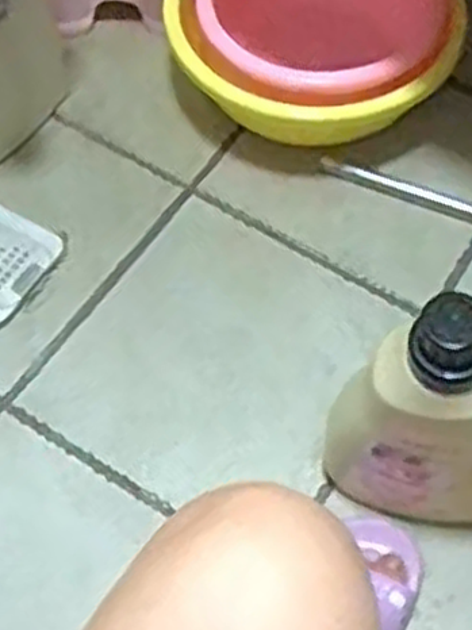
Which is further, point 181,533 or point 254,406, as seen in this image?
point 254,406

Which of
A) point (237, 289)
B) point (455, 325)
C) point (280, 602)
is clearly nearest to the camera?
point (280, 602)

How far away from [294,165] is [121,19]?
11.75 inches

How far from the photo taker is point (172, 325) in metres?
0.989

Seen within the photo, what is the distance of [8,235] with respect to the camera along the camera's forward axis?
3.307 feet

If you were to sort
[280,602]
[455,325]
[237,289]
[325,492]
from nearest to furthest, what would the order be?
[280,602] < [455,325] < [325,492] < [237,289]

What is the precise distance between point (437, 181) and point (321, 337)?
271mm

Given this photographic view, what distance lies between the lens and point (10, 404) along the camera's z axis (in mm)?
954

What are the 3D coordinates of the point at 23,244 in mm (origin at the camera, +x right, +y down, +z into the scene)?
(-220, -76, 1008)

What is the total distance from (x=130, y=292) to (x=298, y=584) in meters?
0.690

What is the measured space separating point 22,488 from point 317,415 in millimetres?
280

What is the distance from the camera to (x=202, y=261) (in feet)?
3.350

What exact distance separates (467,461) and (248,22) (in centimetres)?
56.5

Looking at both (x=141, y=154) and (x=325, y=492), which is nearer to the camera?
(x=325, y=492)

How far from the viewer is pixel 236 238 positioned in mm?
1033

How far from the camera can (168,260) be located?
3.358ft

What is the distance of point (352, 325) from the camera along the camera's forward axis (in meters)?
0.970

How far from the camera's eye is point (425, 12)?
1.014 m

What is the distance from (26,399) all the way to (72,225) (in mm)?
196

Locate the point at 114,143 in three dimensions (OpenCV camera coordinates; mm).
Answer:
(-140, -199, 1097)

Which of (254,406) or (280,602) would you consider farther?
(254,406)

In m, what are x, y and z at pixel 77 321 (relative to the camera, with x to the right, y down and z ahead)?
(-0.160, 0.004, 0.995)

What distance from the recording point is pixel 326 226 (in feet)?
3.473
